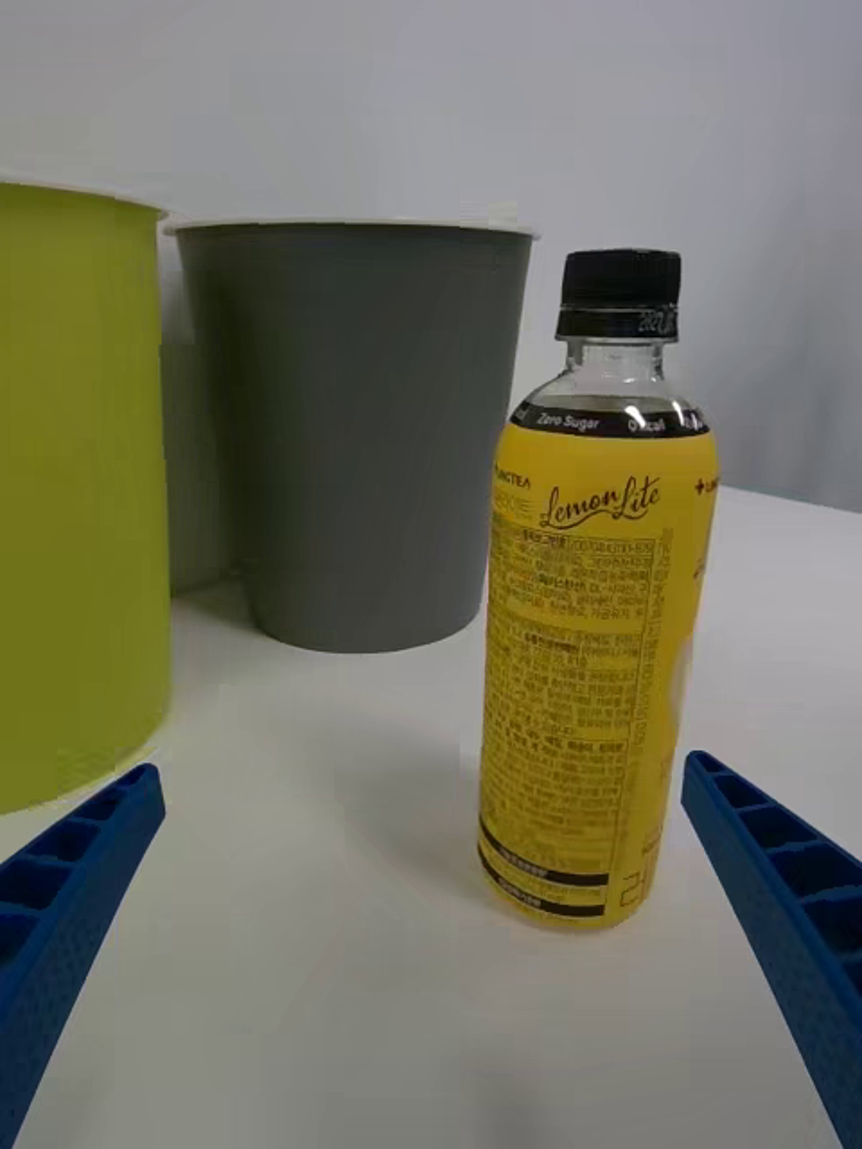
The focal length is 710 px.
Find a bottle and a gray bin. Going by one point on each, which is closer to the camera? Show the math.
Bottle: at (602, 505), depth ≈ 17.8 cm
Gray bin: at (363, 413), depth ≈ 36.0 cm
Comparison: 17.8 < 36.0
Answer: bottle
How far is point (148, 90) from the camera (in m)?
0.391
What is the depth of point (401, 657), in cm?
41.5
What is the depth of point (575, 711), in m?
0.200
